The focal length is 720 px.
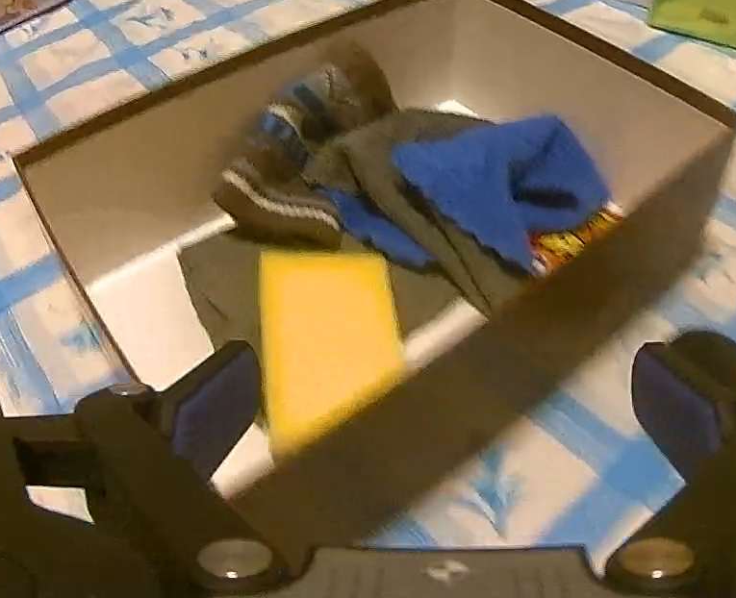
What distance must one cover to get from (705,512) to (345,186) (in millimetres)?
411

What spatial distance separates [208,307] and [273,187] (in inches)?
3.53

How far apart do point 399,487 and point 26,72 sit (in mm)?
575

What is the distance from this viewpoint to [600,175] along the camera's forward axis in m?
0.479

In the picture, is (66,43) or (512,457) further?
(66,43)

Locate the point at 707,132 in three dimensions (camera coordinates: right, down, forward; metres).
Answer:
(0.202, -0.095, 0.385)

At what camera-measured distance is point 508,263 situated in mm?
412

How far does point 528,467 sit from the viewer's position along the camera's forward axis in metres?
0.364

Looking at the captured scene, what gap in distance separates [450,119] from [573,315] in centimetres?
19.1

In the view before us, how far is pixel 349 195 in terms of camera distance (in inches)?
18.39

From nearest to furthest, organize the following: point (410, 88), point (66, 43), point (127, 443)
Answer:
point (127, 443) → point (410, 88) → point (66, 43)

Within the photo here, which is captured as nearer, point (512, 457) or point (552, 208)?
point (512, 457)

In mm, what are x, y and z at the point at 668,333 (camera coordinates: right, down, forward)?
(181, 25, 411)

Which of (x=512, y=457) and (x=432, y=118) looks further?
(x=432, y=118)

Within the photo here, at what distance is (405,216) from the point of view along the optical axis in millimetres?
435

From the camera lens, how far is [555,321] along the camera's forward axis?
32.7 centimetres

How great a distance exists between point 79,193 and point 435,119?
0.237 metres

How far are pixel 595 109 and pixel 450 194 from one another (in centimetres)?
12.7

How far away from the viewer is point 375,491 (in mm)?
310

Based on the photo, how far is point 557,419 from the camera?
38.1 centimetres

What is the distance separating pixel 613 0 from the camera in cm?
68.7

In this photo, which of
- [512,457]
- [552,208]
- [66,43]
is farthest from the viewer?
[66,43]

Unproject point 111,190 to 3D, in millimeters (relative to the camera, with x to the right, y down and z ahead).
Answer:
(-158, -61, 418)
